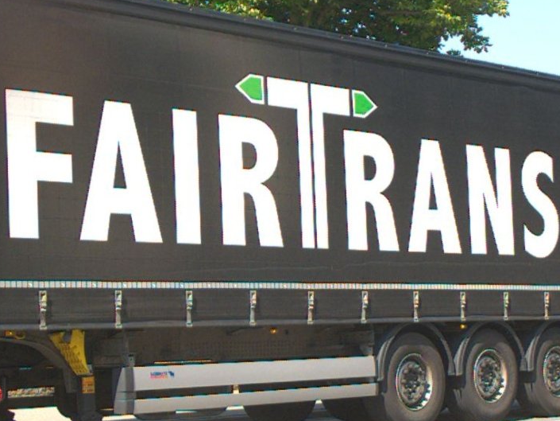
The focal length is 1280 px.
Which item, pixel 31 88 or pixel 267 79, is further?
pixel 267 79

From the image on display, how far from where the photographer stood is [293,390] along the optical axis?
15471mm

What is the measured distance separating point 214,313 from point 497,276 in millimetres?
4131

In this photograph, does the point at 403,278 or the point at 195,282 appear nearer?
the point at 195,282

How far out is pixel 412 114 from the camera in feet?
46.3

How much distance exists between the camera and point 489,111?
14.9m

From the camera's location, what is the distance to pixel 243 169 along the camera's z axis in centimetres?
1248

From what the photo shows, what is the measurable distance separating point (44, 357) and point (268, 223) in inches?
99.2

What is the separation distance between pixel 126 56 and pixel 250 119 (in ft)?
5.24

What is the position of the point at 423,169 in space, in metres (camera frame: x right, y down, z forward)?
(1.58, -0.43, 14.26)

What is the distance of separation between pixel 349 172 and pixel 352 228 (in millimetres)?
564

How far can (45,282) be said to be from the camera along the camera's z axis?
35.6 feet

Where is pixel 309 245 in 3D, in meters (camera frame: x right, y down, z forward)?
(0.30, 0.33, 12.97)

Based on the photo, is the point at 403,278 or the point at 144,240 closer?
the point at 144,240

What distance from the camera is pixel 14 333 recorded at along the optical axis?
10623 millimetres

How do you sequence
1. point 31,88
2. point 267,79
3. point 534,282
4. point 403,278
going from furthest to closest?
point 534,282, point 403,278, point 267,79, point 31,88

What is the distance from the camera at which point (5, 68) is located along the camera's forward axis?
10687 mm

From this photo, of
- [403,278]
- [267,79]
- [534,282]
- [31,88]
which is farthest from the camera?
[534,282]

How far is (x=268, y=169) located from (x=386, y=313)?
6.67 feet

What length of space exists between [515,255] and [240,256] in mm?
4203

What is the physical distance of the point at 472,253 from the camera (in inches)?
569

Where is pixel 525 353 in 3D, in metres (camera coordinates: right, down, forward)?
(2.90, 1.61, 15.20)

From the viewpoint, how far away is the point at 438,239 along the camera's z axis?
1421 cm
